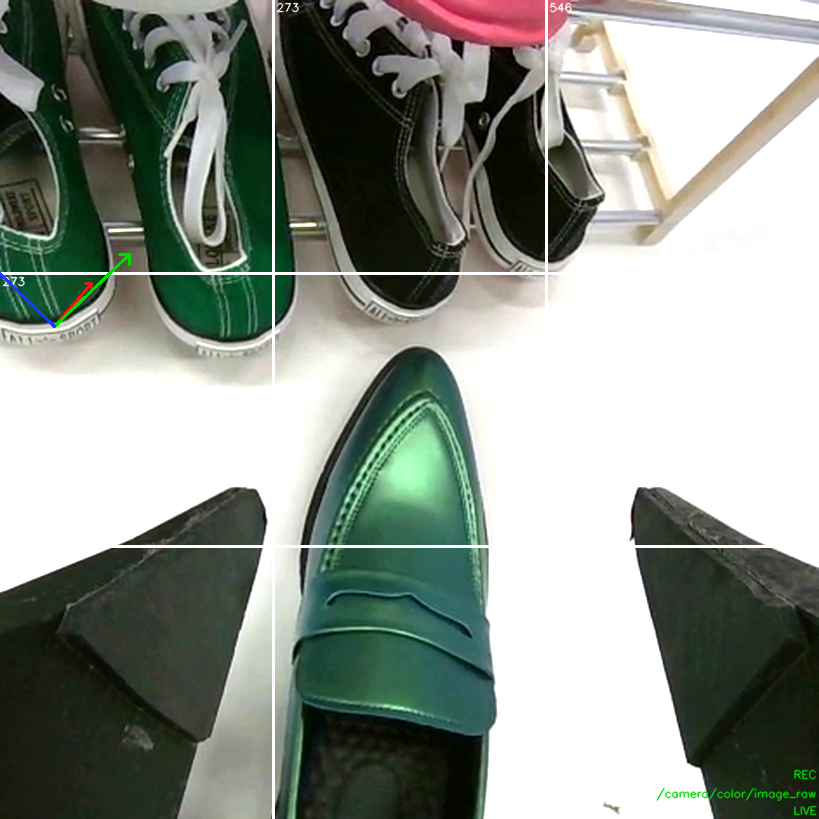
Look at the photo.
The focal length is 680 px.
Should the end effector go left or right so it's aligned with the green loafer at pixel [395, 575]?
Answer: Left
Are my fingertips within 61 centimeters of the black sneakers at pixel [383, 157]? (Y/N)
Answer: Y
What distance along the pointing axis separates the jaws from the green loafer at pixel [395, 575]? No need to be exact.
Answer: Approximately 6 centimeters
